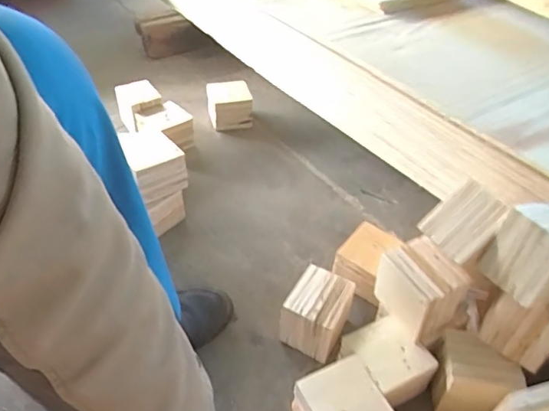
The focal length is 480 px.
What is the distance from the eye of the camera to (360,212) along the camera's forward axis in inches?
39.08

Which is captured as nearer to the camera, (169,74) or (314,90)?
(314,90)

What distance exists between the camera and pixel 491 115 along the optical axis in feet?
2.615

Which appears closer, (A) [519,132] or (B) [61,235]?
(B) [61,235]

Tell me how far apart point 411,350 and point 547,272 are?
20.7cm

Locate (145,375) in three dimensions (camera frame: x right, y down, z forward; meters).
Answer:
(-0.091, 0.120, 0.336)

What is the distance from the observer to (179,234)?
900mm

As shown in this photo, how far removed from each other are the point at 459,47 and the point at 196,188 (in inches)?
26.34

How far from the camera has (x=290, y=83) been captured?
1.148 metres

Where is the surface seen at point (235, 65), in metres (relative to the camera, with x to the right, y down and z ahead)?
(-0.109, -0.387, 1.318)

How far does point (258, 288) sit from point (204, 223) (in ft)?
0.606

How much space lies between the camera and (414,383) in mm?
656

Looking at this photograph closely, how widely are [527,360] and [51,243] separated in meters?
0.612

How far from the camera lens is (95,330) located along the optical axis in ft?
0.986

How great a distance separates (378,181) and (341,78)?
260mm

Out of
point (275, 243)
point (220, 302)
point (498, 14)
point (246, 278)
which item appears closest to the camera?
point (220, 302)

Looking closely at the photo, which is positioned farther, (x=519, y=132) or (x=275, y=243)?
(x=275, y=243)

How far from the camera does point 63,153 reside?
10.14 inches

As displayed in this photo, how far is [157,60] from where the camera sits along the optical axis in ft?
4.782

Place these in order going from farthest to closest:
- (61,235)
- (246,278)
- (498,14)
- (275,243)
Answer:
(498,14), (275,243), (246,278), (61,235)

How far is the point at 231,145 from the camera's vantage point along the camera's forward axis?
114.4cm

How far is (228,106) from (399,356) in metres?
0.706

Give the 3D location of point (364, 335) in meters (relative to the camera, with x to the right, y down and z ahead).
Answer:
(0.125, 0.181, 0.665)
